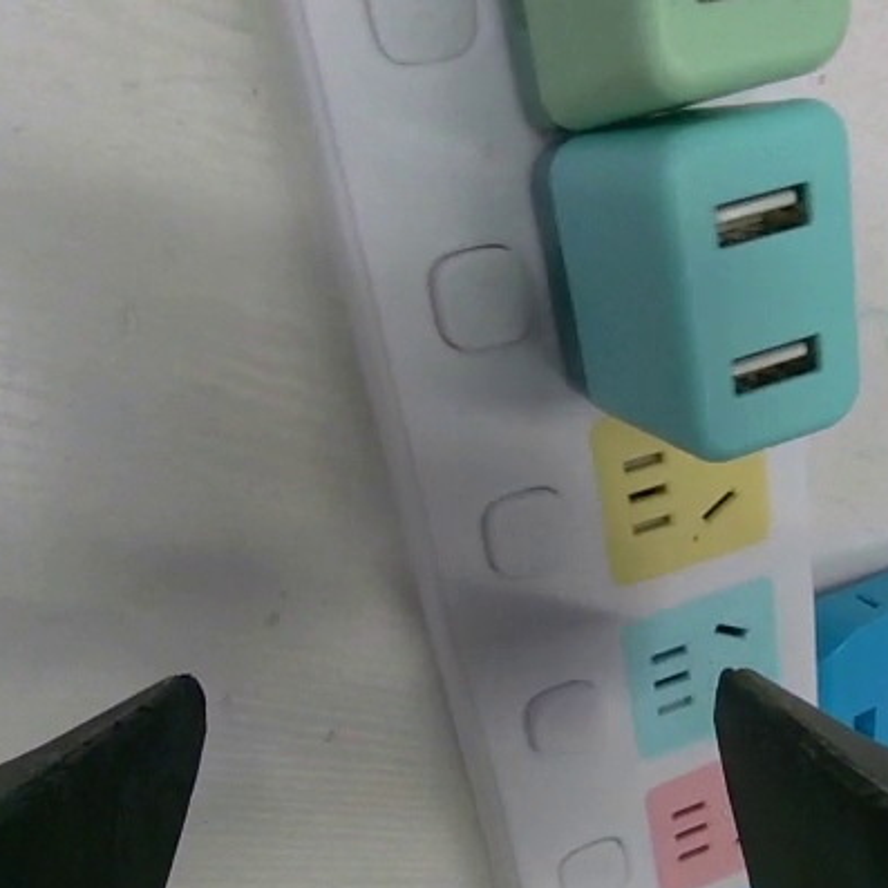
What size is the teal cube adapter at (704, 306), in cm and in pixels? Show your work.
Actual span ≈ 4.0 cm
Edge pixels: (687, 113), (719, 458)
Span in the image = √((719 - 687)² + (458 - 113)²) = 346 px
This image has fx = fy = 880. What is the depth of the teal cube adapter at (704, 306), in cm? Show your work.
Distance from the camera = focal length × actual span / span in the image = 880 × 4.0 / 346 = 10.2 cm
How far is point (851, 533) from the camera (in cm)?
21.6
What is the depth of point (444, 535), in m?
0.151
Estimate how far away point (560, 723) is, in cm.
17.4
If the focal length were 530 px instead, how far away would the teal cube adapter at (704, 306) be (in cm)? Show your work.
Distance from the camera = focal length × actual span / span in the image = 530 × 4.0 / 346 = 6.1 cm
